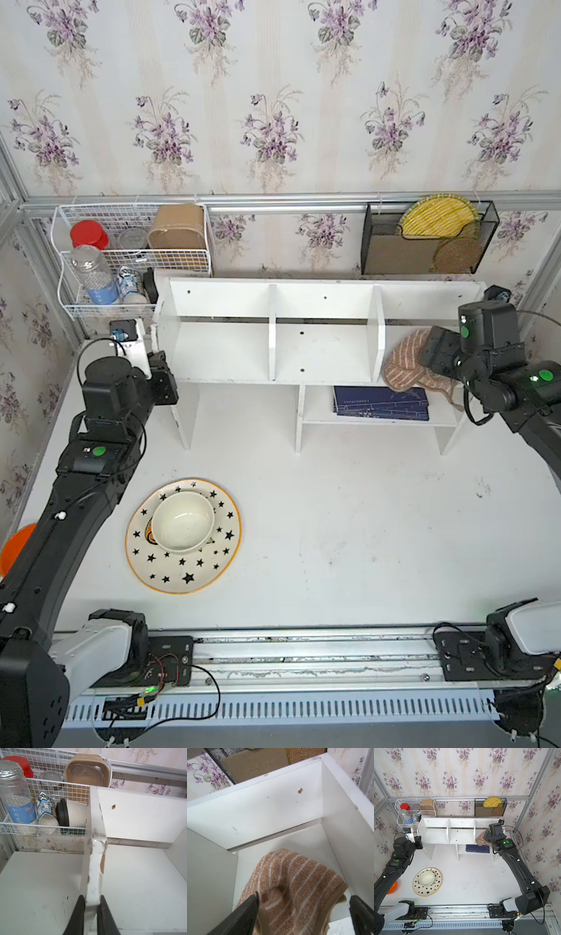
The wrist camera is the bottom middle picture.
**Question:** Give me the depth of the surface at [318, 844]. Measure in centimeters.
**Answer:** Roughly 18.2 centimeters

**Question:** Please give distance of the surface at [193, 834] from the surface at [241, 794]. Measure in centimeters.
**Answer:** Roughly 9.0 centimeters

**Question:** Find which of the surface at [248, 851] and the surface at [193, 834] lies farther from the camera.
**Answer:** The surface at [248, 851]

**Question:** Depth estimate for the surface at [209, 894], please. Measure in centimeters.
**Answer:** Roughly 16.4 centimeters

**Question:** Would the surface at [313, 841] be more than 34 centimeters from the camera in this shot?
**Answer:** Nope

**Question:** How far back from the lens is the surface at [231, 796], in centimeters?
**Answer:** Roughly 13.7 centimeters

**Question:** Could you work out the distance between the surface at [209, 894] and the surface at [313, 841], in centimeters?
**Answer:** Roughly 17.1 centimeters

